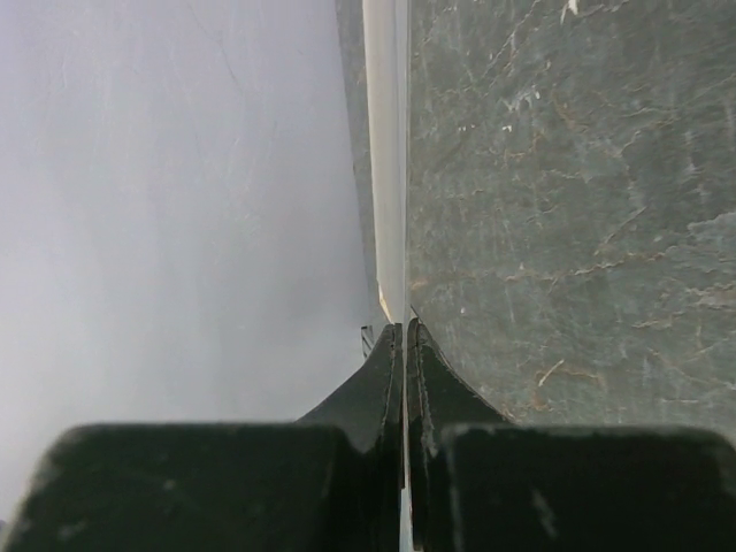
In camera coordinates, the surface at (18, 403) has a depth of 76.3 centimetres.
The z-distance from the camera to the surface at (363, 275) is 82.1 centimetres.
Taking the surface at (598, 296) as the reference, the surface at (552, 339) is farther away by 4.2 centimetres.
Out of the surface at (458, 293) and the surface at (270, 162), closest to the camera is the surface at (458, 293).
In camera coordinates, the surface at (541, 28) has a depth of 21.6 centimetres.
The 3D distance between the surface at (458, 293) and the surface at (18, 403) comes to 71.6 centimetres.
